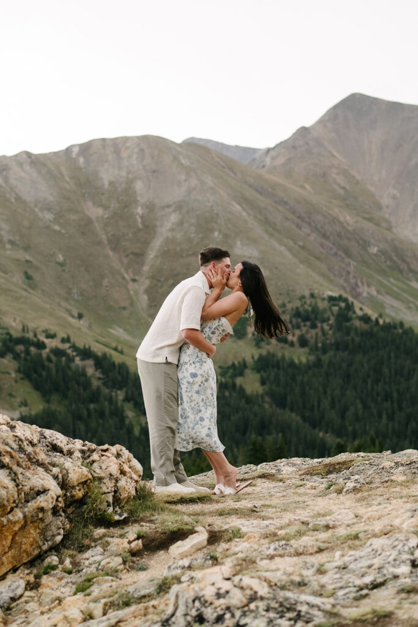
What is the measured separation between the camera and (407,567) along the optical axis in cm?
497

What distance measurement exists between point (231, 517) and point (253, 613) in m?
3.51

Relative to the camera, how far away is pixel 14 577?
6203mm

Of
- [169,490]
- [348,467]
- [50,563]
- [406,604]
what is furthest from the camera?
[348,467]

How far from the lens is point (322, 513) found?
7656 mm

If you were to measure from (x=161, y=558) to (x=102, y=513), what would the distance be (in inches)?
52.3

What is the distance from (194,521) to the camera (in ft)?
24.6

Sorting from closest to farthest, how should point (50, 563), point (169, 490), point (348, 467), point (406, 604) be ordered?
point (406, 604), point (50, 563), point (169, 490), point (348, 467)

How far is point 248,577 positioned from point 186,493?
15.1 ft

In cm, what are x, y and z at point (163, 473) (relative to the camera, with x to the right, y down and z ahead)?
(-85, 296, 1024)

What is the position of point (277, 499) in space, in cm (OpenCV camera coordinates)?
(116, 313, 934)

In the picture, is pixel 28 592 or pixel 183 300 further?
pixel 183 300

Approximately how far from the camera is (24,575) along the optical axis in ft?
20.5

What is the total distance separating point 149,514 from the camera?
313 inches

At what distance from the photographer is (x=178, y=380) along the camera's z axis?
10242 mm

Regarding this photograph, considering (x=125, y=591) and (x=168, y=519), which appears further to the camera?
(x=168, y=519)

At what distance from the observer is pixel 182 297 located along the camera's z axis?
10125 mm

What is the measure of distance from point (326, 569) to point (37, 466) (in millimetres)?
4041

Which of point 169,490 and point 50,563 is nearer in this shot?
point 50,563

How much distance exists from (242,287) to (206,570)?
5906mm

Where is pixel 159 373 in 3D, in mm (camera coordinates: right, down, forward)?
(-906, 1102, 10125)

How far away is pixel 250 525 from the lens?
7.14 meters

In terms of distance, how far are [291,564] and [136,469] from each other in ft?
13.6
